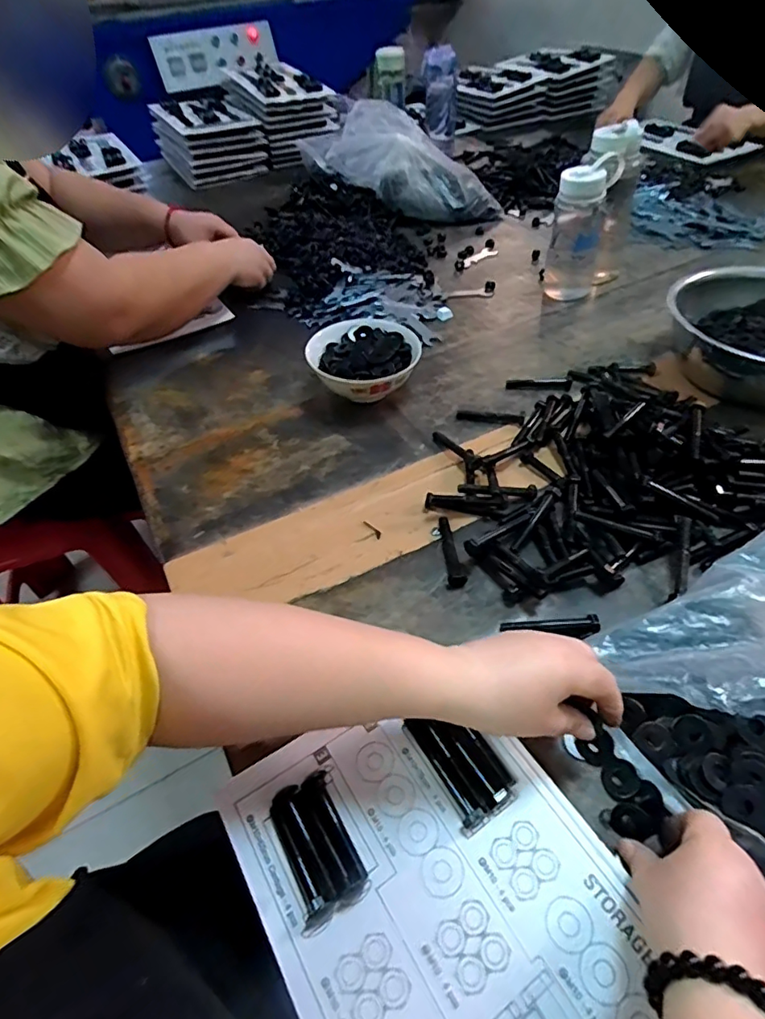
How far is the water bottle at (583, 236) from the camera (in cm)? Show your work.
Edges: (586, 164), (577, 301)
Physical span: about 20.9 cm
Span in pixels = sqrt((586 - 577)^2 + (301 - 164)^2) = 137 px
Focal length: about 530 px
Distance from the camera = focal length * physical span / span in pixels = 530 * 20.9 / 137 = 80.9 cm
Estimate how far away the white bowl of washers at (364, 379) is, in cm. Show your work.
Edges: (304, 357), (421, 357)
Physical span: about 15.0 cm
Span in pixels = 421 - 304 = 117 px
Distance from the camera = focal length * physical span / span in pixels = 530 * 15.0 / 117 = 67.9 cm
